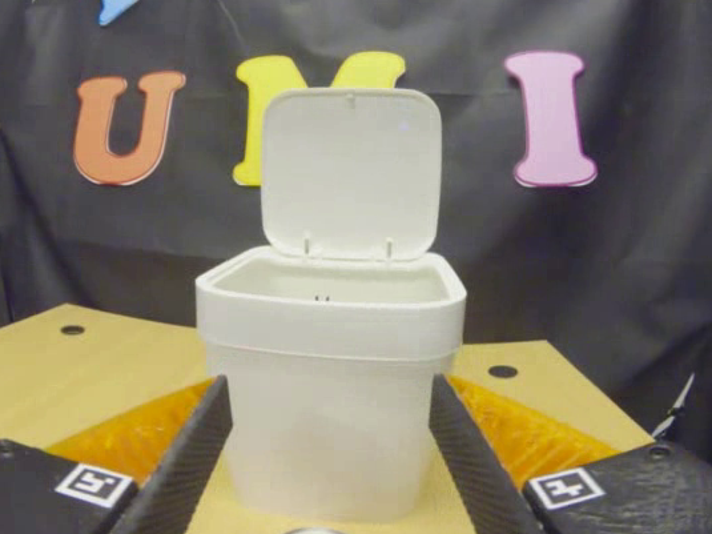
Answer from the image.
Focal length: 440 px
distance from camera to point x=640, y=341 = 76.0 cm
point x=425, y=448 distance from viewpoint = 32.7 cm
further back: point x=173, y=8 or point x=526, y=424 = Point x=173, y=8
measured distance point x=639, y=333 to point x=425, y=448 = 69.4 cm
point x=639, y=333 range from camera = 75.9 cm
